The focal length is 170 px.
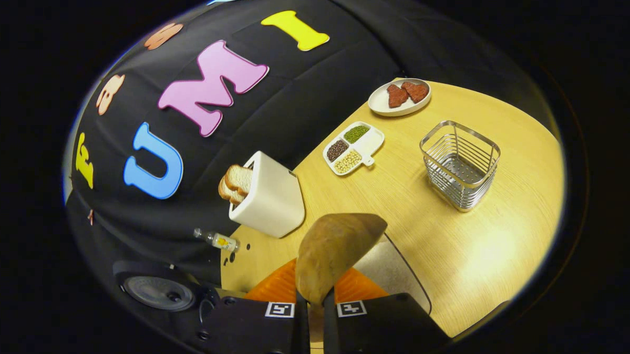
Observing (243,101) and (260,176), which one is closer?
(260,176)

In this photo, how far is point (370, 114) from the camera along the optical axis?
0.467 meters

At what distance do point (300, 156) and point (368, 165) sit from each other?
0.381m

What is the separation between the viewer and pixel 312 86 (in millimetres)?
560

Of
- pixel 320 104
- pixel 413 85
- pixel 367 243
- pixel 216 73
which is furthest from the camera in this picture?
pixel 320 104

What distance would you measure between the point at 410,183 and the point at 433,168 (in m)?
0.085

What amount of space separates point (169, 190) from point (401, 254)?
818 millimetres

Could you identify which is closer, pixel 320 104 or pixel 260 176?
pixel 260 176

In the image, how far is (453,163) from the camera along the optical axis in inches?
8.22

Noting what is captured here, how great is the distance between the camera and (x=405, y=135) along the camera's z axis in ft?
1.088

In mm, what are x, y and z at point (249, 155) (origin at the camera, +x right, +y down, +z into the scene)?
(-248, -96, 605)

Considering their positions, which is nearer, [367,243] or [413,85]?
[367,243]

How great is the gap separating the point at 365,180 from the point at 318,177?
16.1cm

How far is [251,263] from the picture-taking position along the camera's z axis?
461 millimetres

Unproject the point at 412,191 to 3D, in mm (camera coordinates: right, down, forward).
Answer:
(169, 27, 257)

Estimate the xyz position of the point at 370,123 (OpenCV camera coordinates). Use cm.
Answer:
(15.9, -17.7, 44.6)

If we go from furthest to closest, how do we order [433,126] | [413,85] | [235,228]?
[235,228] → [413,85] → [433,126]

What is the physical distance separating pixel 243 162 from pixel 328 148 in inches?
13.12

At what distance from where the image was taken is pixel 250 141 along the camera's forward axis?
0.580 meters

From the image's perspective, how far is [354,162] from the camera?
384mm

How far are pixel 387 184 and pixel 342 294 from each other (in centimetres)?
26.9

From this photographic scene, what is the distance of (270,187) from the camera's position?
36.0 cm

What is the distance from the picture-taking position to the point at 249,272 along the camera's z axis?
0.444 metres
